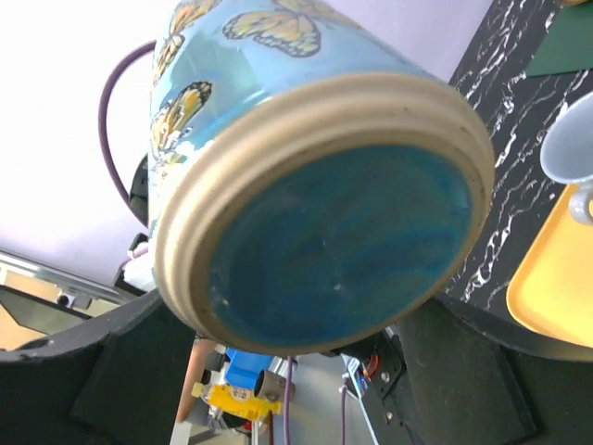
The correct sideways move for the gripper to line up with the white mug at (567, 148) is to the right.
As viewed by the camera, the handle at (579, 203) sits, relative to the gripper fingers, on the right.
